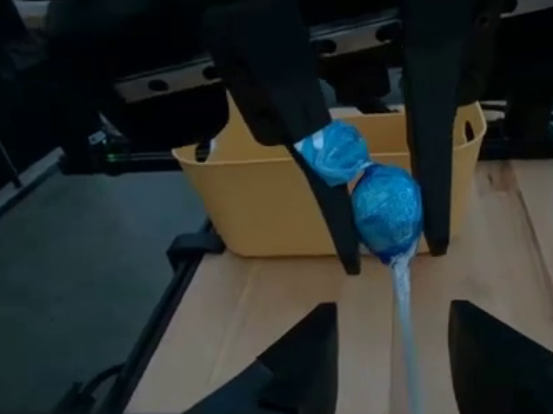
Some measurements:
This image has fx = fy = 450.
am I lined up on the crinkled blue wrapper at pixel <386, 198> to within 5 cm -> Yes
The yellow bin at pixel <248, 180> within 60 cm of the fingers' ends? -> Yes
How far away does the crinkled blue wrapper at pixel <386, 198> sit from the point where this was shot? Round it. -> 11 cm
